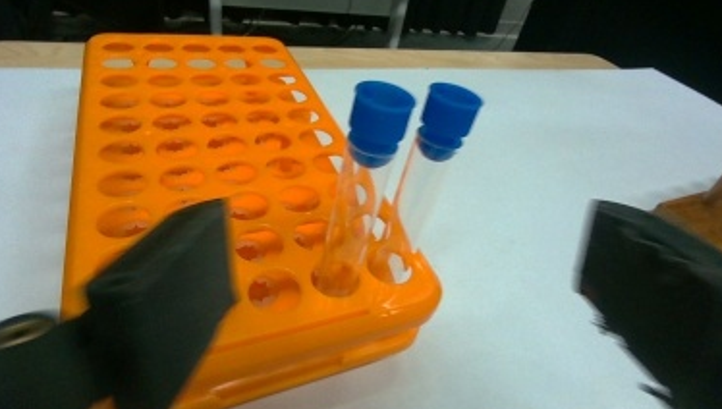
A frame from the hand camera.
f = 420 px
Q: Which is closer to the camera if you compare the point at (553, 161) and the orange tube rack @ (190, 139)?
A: orange tube rack @ (190, 139)
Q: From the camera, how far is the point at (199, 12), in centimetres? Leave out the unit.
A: 192.5
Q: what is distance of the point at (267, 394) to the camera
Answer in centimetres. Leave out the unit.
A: 16.0
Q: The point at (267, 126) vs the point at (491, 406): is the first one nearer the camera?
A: No
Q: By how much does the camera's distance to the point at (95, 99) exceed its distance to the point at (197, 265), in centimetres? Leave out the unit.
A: 13.9
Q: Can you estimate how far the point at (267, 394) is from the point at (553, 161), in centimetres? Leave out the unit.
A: 29.4
